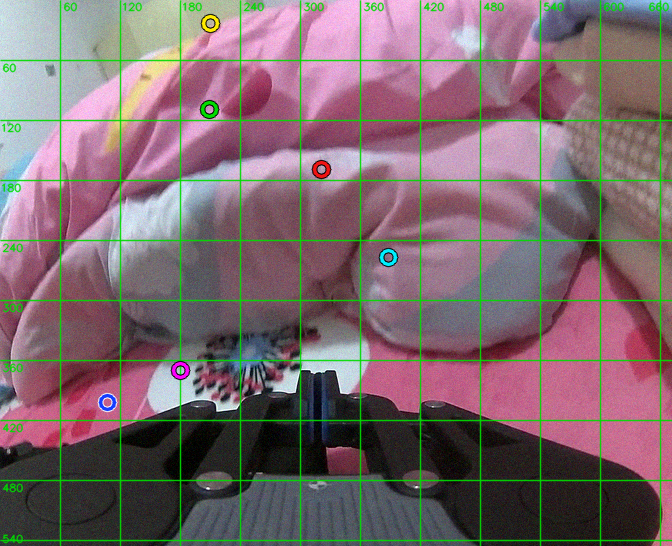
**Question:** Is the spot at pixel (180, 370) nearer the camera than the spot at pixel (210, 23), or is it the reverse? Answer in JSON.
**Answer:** {"result": "spot at pixel (180, 370)"}

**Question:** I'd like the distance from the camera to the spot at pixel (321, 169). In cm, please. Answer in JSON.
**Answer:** {"result_cm": 21.7}

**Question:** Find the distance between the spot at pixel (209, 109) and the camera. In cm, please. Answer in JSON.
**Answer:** {"result_cm": 26.8}

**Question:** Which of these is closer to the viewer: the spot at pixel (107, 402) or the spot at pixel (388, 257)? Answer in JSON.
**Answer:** {"result": "spot at pixel (388, 257)"}

